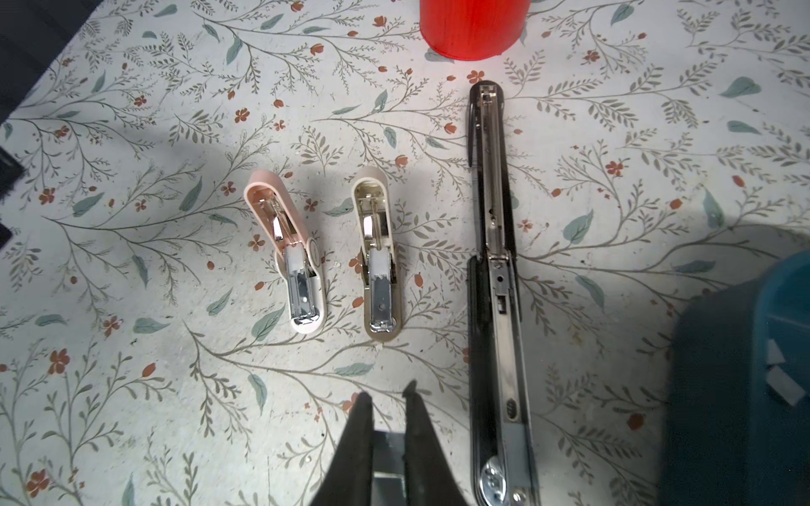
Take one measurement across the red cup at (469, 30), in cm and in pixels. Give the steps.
True span: about 9.6 cm
Endpoints: (421, 30), (522, 30)
Apparent span = 522 - 421 = 101 px
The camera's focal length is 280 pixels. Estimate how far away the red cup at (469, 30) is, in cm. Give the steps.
Distance = focal length * true span / apparent span = 280 * 9.6 / 101 = 26.6 cm
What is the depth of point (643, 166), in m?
0.226
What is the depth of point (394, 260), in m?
0.204
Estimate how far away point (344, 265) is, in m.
0.228
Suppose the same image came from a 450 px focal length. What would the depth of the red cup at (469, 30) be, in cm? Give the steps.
Distance = focal length * true span / apparent span = 450 * 9.6 / 101 = 42.8 cm
